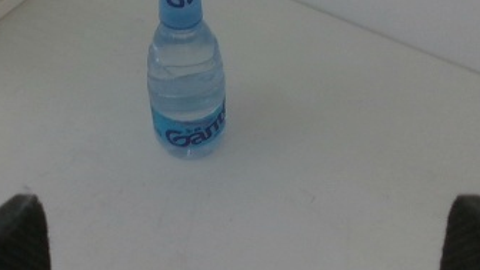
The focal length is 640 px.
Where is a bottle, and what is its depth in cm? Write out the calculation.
Pixel: (186, 79)
Edges: (148, 75), (222, 70)
Size in the image = √((222 − 148)² + (75 − 70)²) = 74 px
True size ≈ 5.9 cm
Distance from the camera = focal length × true size ÷ size in the image = 640 × 5.9 ÷ 74 = 51.0 cm
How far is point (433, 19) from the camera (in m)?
0.630
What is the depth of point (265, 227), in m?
0.535
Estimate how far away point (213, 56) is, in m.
0.506
